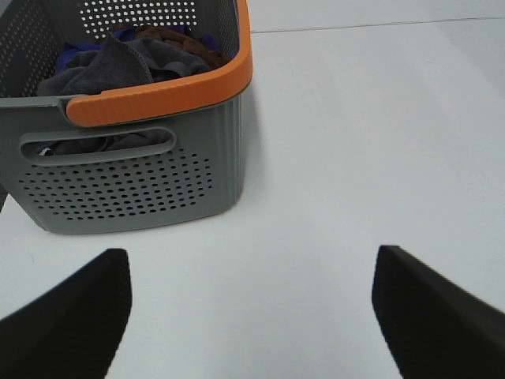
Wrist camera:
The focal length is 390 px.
Does the end effector need a leftward or rightward shift to align with the perforated grey basket at column 134, row 189? -> left
by how far is the charcoal-grey towel at column 110, row 67 above or below the gripper axis in the wrist cam image
Measure in cm. -> 2.7 up
What's the remaining forward stroke to the perforated grey basket at column 134, row 189, in cm? -> 23.8
How far must the end effector move forward until its tips are level with the charcoal-grey towel at column 110, row 67, in cm? -> 34.8
